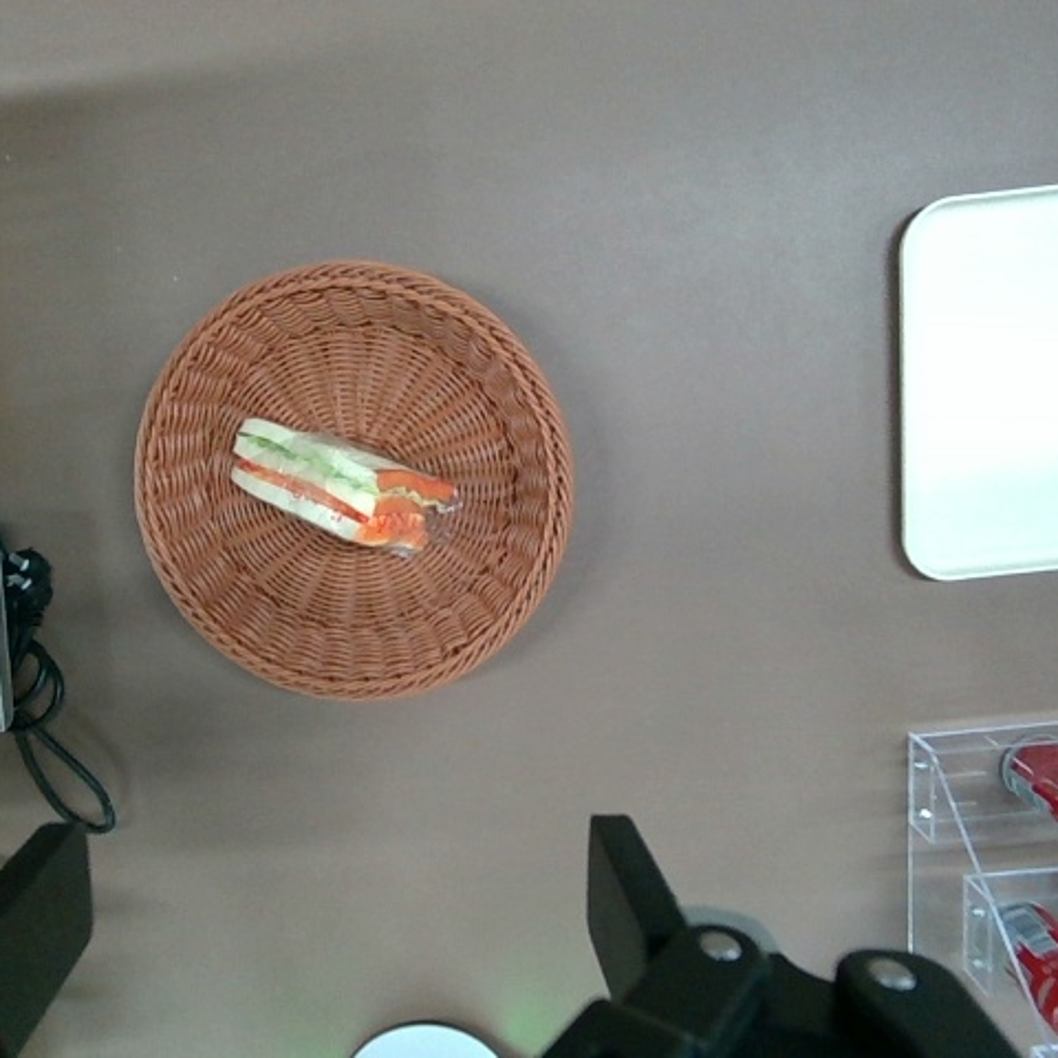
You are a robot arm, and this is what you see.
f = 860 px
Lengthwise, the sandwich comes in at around 14.6 centimeters.
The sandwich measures 5.8 centimeters across.
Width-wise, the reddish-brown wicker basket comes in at 29.2 centimeters.
